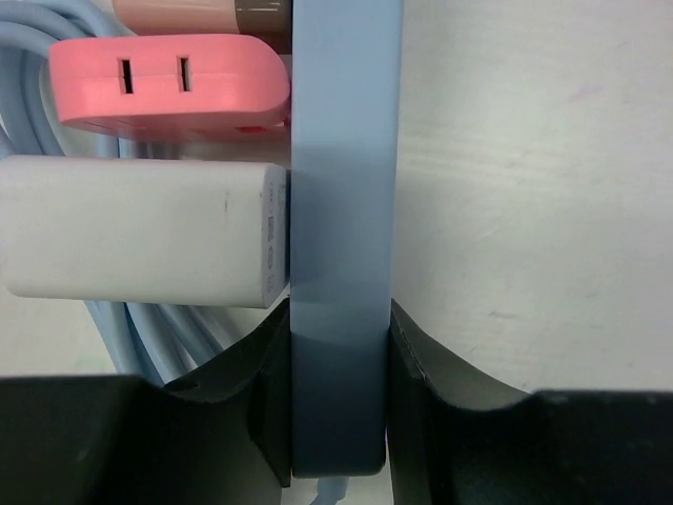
pixel (149, 51) vs pixel (569, 160) nearer	pixel (149, 51)
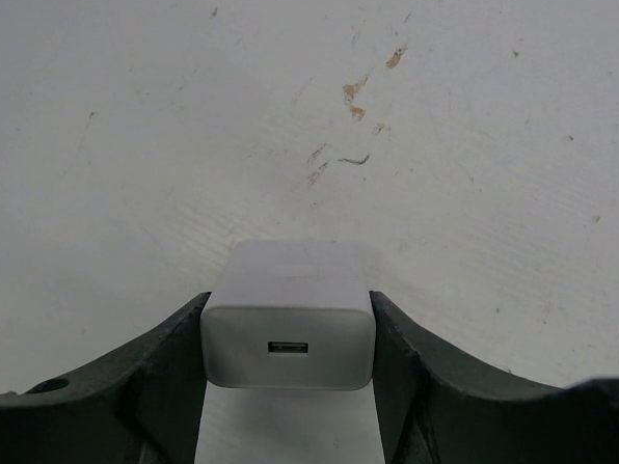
pixel (446, 46) vs pixel (184, 369) nearer	pixel (184, 369)
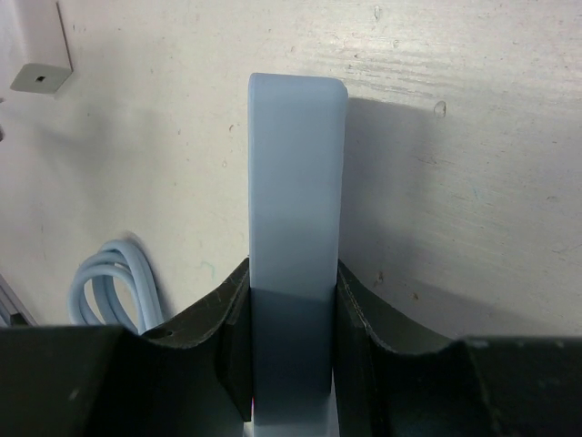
pixel (502, 324) vs pixel (373, 259) nearer	pixel (502, 324)
